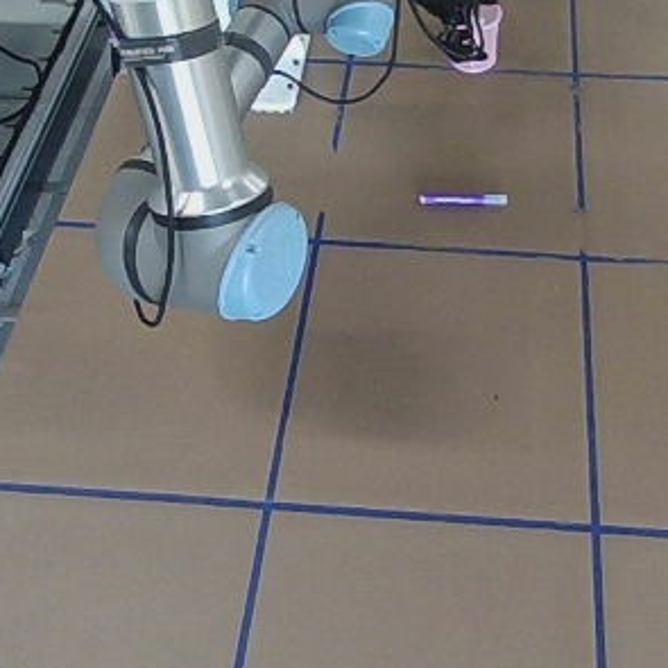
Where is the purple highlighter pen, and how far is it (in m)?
(431, 198), 1.290 m
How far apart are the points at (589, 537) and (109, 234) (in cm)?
64.4
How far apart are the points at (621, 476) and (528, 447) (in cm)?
12.0
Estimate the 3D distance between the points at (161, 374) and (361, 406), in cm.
27.4
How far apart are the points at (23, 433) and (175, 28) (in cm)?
64.4
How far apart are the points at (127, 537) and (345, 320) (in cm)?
39.0
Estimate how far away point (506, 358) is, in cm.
114.2
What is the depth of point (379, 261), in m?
1.231
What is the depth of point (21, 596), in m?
0.961
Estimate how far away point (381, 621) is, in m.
0.949
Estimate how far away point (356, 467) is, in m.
1.052
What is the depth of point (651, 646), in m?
0.932
